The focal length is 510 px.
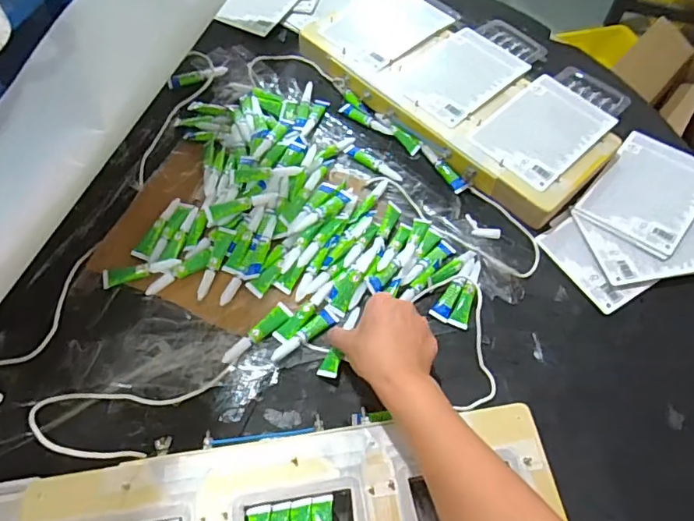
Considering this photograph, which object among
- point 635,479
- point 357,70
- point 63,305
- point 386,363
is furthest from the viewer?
point 357,70

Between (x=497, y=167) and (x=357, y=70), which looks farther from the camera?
(x=357, y=70)

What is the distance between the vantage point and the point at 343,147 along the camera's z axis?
0.65 m

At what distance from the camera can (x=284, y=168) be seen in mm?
594

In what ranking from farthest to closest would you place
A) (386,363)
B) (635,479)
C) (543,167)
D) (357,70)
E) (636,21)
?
(636,21) → (357,70) → (543,167) → (635,479) → (386,363)

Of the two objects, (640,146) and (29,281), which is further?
(640,146)

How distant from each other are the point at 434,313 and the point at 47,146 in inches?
15.35

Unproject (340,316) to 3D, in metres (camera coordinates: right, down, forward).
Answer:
(-0.007, 0.058, 0.533)

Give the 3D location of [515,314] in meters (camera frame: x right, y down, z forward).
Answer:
(0.180, 0.058, 0.549)

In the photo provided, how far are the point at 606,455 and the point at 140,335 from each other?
46.0 centimetres

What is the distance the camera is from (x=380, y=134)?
0.68 meters

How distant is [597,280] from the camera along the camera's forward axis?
0.57 m

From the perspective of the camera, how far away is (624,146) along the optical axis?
26.03 inches

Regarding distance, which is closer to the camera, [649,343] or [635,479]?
[635,479]

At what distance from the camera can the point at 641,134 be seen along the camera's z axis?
26.26 inches

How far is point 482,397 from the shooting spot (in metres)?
0.50

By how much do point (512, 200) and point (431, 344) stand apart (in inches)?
9.55

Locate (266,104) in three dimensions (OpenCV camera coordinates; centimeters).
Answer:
(-10.7, -20.6, 68.0)

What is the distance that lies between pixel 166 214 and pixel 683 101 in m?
1.41

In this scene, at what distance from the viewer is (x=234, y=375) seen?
1.621 feet

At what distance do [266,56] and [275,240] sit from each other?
32.2cm

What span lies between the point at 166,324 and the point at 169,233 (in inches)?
4.09

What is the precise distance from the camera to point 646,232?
588 mm
